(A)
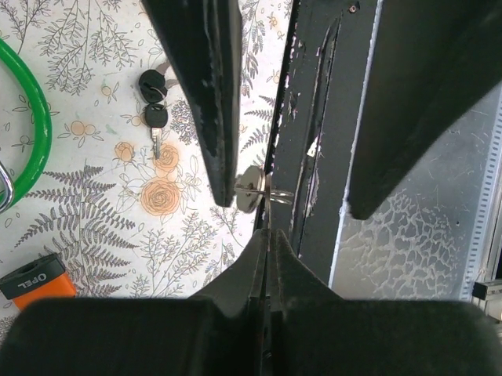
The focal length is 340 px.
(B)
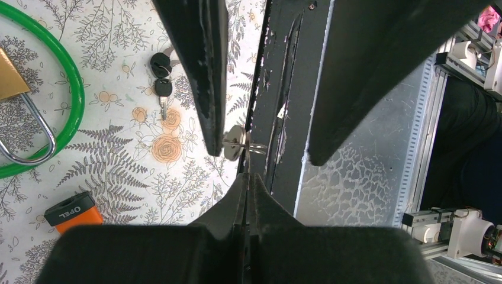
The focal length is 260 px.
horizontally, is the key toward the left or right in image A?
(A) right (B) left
(B)
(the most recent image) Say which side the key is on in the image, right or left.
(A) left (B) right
(A)
